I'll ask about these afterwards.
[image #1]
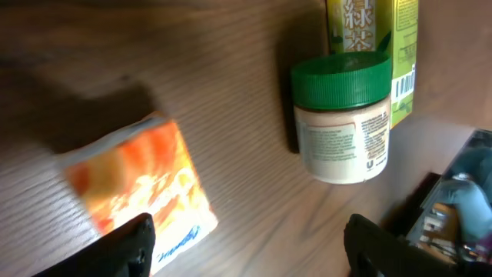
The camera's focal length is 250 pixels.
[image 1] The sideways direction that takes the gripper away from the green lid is left.
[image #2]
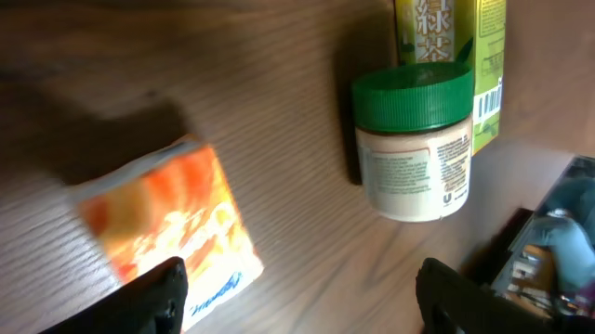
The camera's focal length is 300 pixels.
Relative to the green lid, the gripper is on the left.
